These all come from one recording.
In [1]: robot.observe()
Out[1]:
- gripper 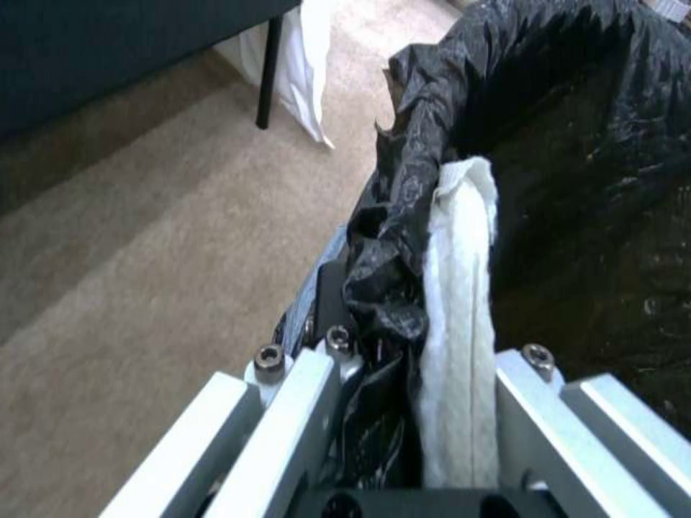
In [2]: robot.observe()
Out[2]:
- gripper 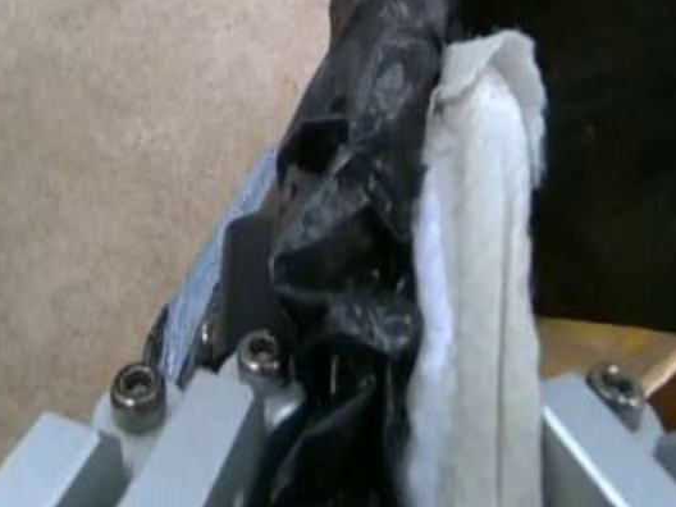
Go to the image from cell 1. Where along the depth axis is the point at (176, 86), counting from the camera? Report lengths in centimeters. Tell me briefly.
Roughly 69.8 cm from the viewpoint.
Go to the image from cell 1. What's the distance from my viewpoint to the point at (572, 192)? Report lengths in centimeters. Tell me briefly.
Maybe 19.2 cm.
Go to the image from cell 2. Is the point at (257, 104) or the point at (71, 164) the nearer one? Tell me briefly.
The point at (71, 164) is closer.
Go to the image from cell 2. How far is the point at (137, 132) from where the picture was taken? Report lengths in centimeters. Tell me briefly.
69.0 cm from the camera.
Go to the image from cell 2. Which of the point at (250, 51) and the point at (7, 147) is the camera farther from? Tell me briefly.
The point at (250, 51).
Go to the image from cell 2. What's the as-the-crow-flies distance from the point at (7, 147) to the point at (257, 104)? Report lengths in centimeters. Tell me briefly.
The distance is about 30.8 cm.
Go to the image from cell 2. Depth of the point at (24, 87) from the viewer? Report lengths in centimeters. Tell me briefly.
About 65.5 cm from the camera.
